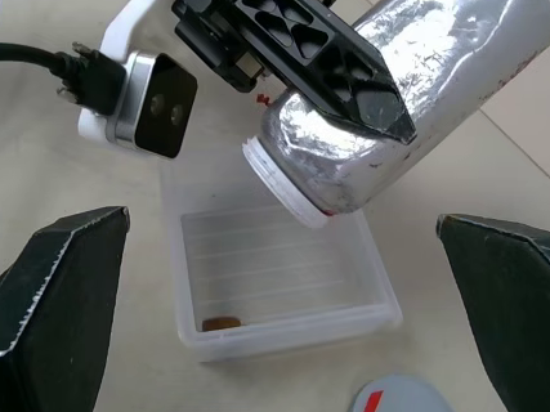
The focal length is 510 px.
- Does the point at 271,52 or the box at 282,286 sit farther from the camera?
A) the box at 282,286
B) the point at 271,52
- A
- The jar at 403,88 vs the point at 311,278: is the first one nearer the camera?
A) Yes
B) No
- A
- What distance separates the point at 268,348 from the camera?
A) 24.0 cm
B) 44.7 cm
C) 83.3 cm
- A
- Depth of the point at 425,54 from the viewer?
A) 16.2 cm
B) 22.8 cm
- A
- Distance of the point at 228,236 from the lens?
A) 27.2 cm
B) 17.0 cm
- A
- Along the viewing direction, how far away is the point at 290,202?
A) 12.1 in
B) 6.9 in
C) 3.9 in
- B
